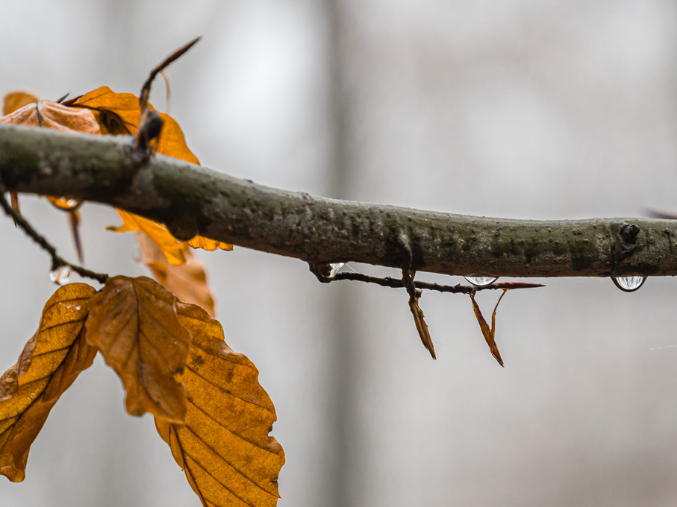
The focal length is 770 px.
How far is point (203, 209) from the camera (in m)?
0.14
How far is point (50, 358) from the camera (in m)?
0.18
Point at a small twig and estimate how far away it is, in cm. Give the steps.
Location: (416, 282)
Opposite edges: (313, 271), (542, 287)
Size in the image = sqrt((542 - 313)^2 + (287 - 271)^2) = 230 px
Actual size: about 4.7 cm
Depth = focal length * actual size / size in the image = 770 * 4.7 / 230 = 15.7 cm
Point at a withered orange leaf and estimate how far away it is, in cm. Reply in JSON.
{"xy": [228, 439], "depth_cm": 18.2}
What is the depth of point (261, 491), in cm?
18.3
